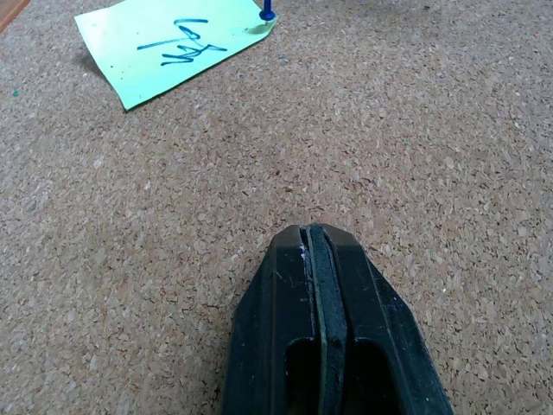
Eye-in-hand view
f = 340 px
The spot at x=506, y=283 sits 3.7 inches from the camera.
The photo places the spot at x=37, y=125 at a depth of 5.4 inches.
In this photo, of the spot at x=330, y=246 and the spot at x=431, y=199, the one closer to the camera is the spot at x=330, y=246.
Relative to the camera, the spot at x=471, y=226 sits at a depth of 4.1 inches.
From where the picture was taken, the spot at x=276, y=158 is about 4.8 inches away.
